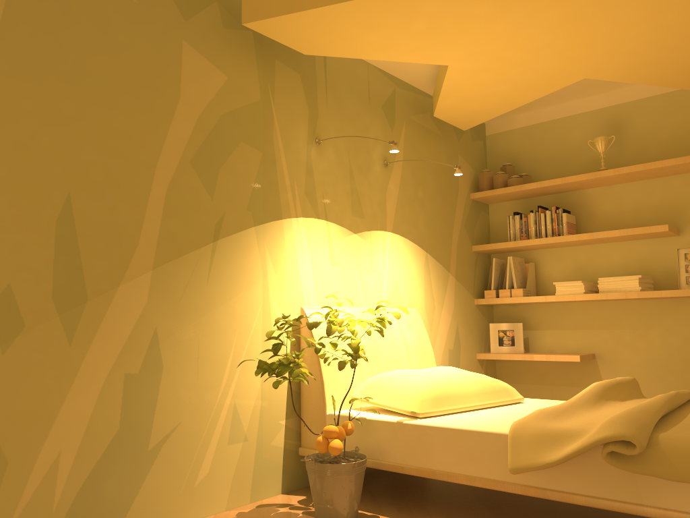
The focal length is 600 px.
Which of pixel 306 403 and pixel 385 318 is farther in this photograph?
pixel 306 403

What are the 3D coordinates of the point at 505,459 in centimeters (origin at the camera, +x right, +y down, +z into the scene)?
(60, 75, 223)

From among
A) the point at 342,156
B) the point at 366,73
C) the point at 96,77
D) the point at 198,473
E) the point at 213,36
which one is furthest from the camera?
the point at 366,73

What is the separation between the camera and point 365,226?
3.52 m

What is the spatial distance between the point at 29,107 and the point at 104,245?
1.80 feet

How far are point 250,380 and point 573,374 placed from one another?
2543 millimetres

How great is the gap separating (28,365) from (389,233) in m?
2.20

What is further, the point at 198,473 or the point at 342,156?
the point at 342,156

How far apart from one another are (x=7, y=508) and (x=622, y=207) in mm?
3880

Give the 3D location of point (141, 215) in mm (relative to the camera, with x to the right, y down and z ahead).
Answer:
(-819, -175, 2408)

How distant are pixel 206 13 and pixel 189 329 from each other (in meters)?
1.44

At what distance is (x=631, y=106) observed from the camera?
13.5 ft

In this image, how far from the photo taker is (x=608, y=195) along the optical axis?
13.7 ft

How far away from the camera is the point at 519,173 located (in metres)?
4.62

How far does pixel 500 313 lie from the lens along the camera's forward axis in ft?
15.2

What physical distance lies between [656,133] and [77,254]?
365cm

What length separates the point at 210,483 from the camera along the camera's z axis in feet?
8.36

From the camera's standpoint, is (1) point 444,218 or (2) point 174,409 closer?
(2) point 174,409

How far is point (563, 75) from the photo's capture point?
332cm

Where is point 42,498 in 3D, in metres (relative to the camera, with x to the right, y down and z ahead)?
(-1.03, 0.81, 2.03)

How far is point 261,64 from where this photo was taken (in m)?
2.98

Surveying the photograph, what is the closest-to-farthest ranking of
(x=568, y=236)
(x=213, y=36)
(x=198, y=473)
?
(x=198, y=473)
(x=213, y=36)
(x=568, y=236)

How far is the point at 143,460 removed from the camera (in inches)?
91.4
